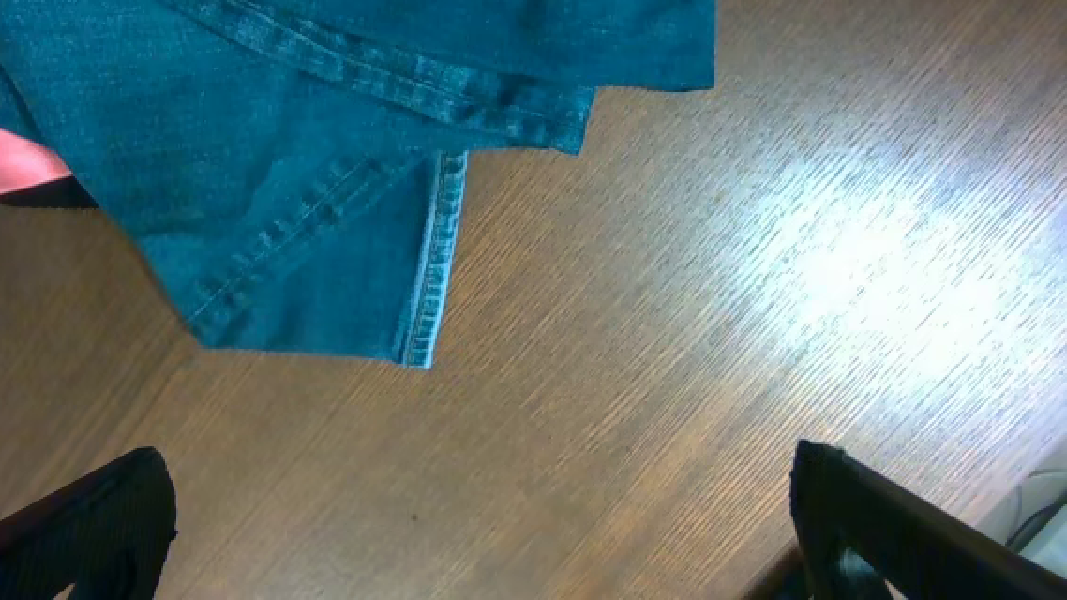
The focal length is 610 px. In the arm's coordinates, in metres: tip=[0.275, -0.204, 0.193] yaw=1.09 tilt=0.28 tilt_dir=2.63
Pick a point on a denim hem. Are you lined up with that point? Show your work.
Denim hem: pixel (432, 287)
Going straight down, the gripper lands at: (459, 270)
Offset right in the picture ≈ -0.012 m
Offset up in the picture ≈ -0.006 m
Picture right, in the arm's axes = (cos(yaw), sin(yaw)) = (cos(1.09), sin(1.09)) = (0.462, 0.887)
Picture up, in the arm's axes = (-sin(yaw), cos(yaw)) = (-0.887, 0.462)
Move = offset right × picture right + offset up × picture up = -0.012 × (0.462, 0.887) + (-0.006) × (-0.887, 0.462) = (0.000, -0.013) m
Goal = tip + move = (0.275, -0.204) + (0.000, -0.013) = (0.275, -0.217) m
Length of the move = √(0.000² + (-0.013)²) = 0.013 m
Lined up (within 0.02 m)? 0.013 < 0.02, so yes
